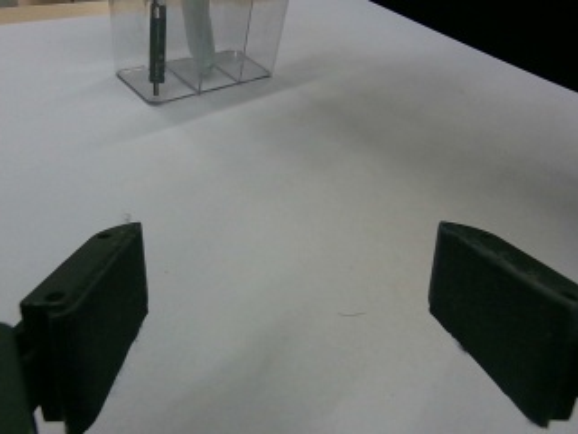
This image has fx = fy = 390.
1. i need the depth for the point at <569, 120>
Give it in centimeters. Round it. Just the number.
43
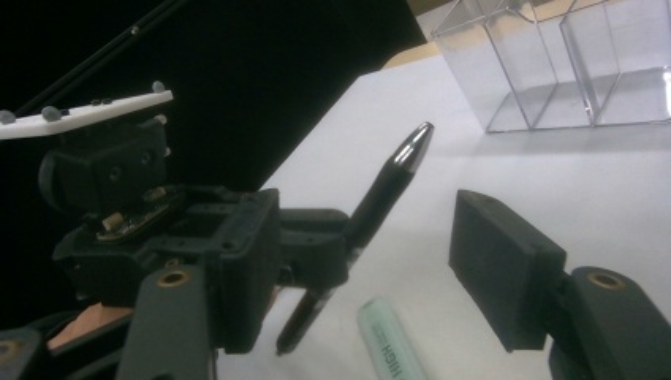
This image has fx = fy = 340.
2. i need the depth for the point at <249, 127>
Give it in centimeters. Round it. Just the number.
129
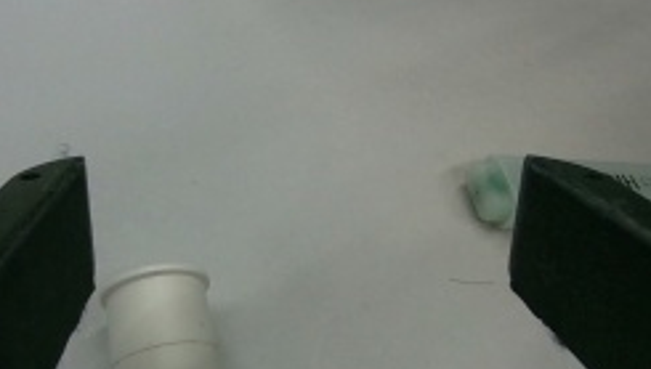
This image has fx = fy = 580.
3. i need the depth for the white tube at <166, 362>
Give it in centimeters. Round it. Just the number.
12
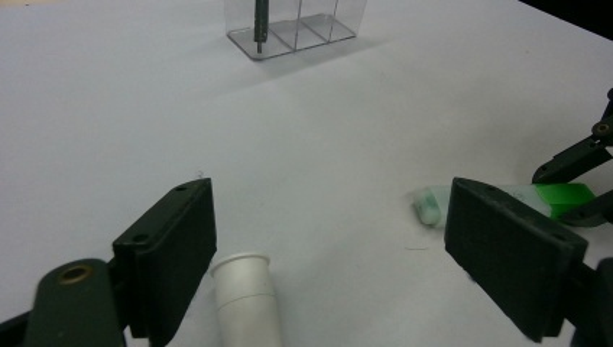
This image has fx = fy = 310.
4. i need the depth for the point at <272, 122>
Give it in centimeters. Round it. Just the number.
23
